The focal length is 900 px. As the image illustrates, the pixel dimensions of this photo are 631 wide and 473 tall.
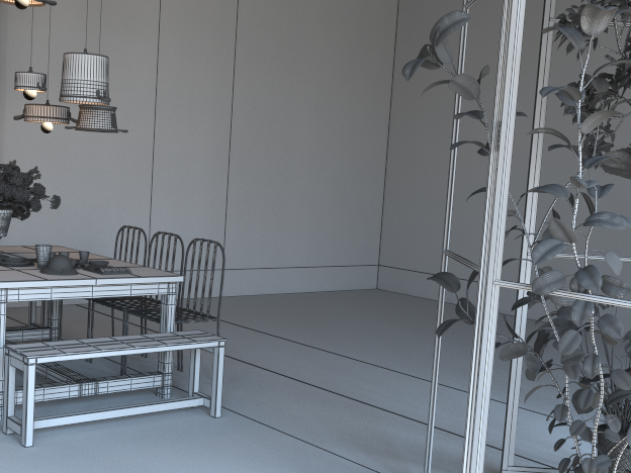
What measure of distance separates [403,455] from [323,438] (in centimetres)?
48

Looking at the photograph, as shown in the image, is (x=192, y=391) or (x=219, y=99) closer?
(x=192, y=391)

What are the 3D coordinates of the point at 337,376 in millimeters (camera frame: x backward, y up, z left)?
(-6594, -1032, -159)

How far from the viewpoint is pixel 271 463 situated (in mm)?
4533

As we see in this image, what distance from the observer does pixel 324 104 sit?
1093 cm

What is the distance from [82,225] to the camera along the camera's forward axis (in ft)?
29.3

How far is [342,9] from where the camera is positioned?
1097 centimetres

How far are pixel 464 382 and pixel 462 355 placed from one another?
1.06 meters

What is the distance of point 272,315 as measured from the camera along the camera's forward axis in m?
9.10

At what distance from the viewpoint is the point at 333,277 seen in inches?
445

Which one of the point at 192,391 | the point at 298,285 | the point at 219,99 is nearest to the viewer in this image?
the point at 192,391

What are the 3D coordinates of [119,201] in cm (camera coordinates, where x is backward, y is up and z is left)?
(-919, 36, 202)

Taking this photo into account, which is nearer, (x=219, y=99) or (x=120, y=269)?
(x=120, y=269)

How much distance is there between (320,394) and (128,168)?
415cm

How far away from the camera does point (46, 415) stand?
5.04 m

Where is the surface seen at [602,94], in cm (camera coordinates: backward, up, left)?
(-408, 63, -126)

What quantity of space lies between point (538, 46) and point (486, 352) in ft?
24.4

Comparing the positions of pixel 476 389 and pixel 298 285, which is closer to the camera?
pixel 476 389

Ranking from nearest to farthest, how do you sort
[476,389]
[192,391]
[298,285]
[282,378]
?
[476,389]
[192,391]
[282,378]
[298,285]

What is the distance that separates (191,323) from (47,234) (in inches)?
68.4

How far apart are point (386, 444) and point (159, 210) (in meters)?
5.16

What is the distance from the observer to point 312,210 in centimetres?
1098

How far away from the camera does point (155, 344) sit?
495cm
